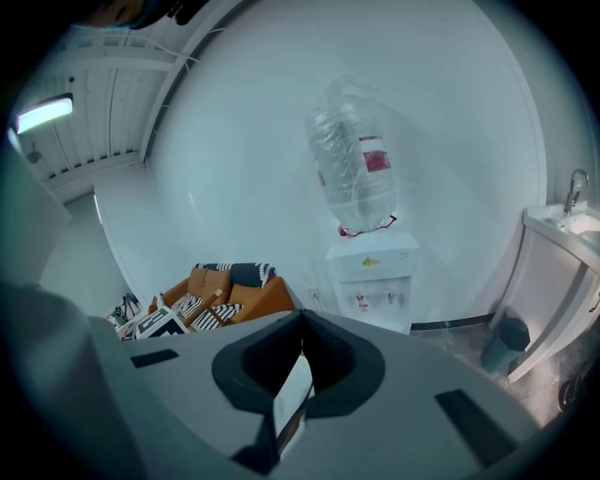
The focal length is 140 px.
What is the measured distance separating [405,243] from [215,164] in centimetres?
127.8

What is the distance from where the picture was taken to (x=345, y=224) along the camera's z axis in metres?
0.48

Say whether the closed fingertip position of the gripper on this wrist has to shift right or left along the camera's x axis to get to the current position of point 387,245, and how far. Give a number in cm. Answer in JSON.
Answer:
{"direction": "right", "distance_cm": 26.9}

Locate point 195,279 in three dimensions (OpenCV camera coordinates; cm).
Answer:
(-140.0, 49.6, 155.5)

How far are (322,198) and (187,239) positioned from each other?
198.5 centimetres

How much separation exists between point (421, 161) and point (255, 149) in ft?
2.80

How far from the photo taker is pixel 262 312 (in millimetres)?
860

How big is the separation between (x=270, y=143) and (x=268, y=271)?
0.86m

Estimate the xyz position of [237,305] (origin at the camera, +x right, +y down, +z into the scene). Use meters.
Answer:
(-0.551, 0.536, 1.078)

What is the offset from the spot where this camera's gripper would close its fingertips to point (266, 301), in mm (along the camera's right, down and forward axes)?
(-240, 355, 804)

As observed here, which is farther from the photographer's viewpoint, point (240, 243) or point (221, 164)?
point (240, 243)

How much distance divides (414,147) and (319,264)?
2.565 ft

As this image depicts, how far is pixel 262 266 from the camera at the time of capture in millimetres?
1074

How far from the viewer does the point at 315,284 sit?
3.154 ft

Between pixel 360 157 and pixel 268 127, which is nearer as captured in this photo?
pixel 360 157

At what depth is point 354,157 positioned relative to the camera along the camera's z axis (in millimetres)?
348

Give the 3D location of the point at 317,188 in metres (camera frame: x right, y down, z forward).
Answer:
(0.073, -0.267, 0.685)

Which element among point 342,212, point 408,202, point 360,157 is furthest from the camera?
point 408,202

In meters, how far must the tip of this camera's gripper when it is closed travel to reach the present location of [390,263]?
0.39

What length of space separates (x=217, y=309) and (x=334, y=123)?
4.890ft

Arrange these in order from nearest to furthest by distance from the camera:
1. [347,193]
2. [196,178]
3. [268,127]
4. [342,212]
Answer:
[347,193] → [342,212] → [268,127] → [196,178]

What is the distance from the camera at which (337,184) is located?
0.41m

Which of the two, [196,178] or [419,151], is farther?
[196,178]

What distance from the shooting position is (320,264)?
872 mm

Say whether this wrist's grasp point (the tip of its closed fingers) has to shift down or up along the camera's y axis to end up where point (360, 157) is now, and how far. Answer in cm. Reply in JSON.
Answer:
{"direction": "up", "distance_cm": 28.6}

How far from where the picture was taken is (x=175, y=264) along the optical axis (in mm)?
2176

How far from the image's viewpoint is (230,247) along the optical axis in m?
1.22
